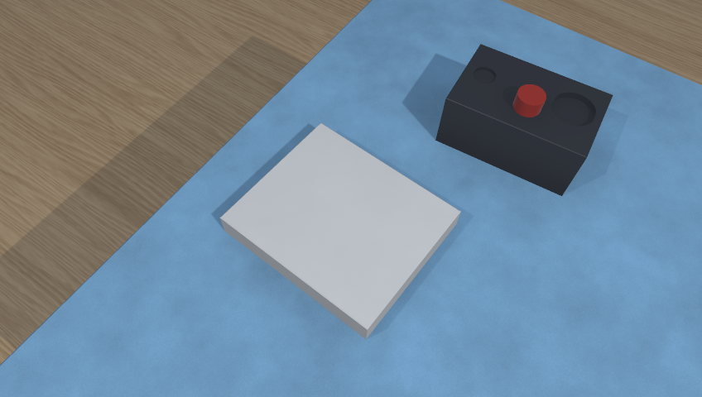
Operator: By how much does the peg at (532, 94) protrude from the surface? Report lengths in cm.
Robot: 1.3 cm
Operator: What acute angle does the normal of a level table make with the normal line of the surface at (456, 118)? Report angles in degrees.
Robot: 90 degrees
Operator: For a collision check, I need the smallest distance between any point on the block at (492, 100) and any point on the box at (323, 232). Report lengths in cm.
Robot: 5.9 cm
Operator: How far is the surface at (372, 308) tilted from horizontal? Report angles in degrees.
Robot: 0 degrees
